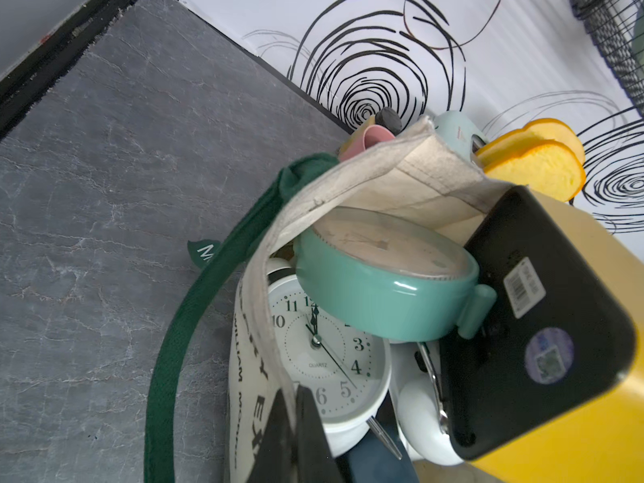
[request] Which of these two is further from the camera: the surface at 129,78, the surface at 581,461?
[reply] The surface at 129,78
[request] What depth does the camera see the surface at 463,142 at?
[reply] About 382 millimeters
[request] Tell me how far into the scene the surface at 122,74 sits, measured from the camera.
[reply] About 310 millimeters
[request] How far back from the lens is the surface at 501,231?
[reply] About 168 millimeters
